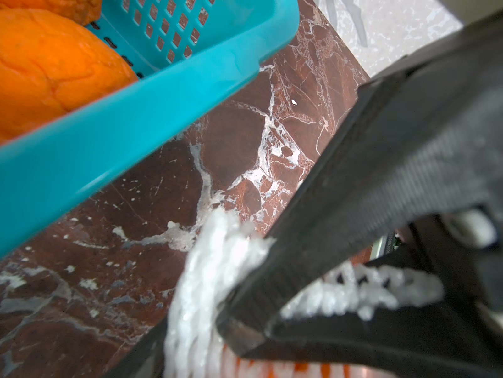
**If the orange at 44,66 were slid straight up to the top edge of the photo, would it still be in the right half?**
no

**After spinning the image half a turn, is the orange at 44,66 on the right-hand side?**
yes

